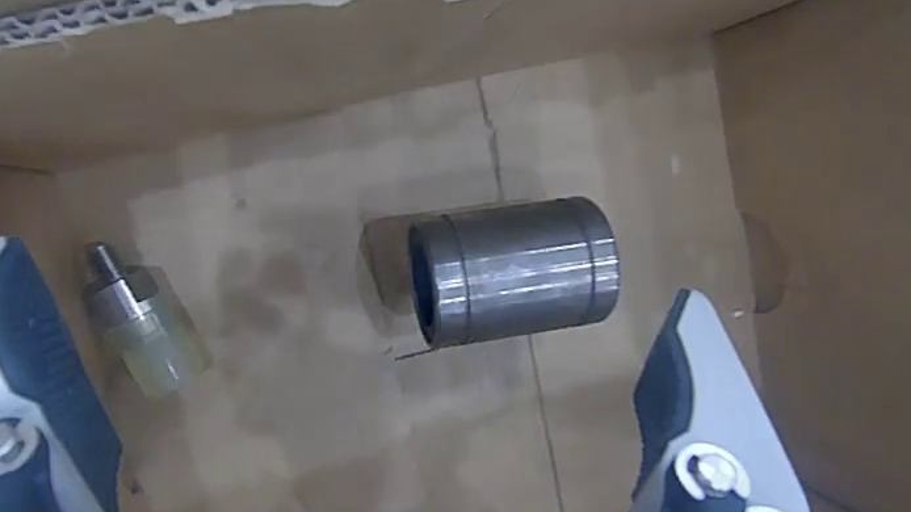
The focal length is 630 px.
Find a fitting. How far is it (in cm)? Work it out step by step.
Location: (145, 332)
Endpoints: (92, 244), (183, 385)
Span in pixels = √((183 - 92)² + (385 - 244)²) = 168 px
Real span ≈ 6.1 cm
Depth = focal length · real span / span in pixels = 630 · 6.1 / 168 = 22.9 cm
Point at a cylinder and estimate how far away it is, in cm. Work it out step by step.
Location: (519, 276)
Endpoints: (505, 205), (523, 335)
Span in pixels = √((523 - 505)² + (335 - 205)²) = 131 px
Real span ≈ 4.7 cm
Depth = focal length · real span / span in pixels = 630 · 4.7 / 131 = 22.6 cm
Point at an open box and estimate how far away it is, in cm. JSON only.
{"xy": [906, 210], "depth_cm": 21.1}
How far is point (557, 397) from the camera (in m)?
0.277
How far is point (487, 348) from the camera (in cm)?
26.9
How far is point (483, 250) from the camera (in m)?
0.216
